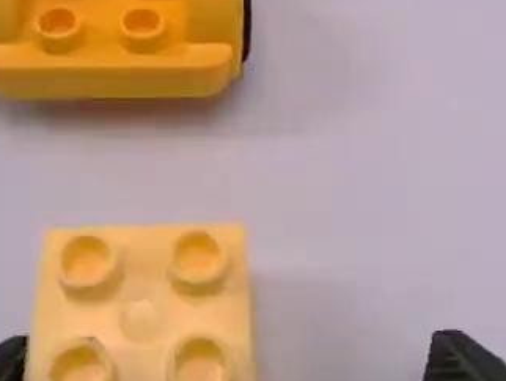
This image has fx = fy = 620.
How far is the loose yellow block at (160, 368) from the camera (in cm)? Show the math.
True size ~ 3.1 cm
Edge pixels: (25, 368), (255, 368)
Size in the image = 255 - 25 = 230 px
Distance from the camera = focal length * true size / size in the image = 620 * 3.1 / 230 = 8.4 cm
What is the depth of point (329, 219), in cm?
12.4
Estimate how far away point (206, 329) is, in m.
0.088
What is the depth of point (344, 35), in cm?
15.5
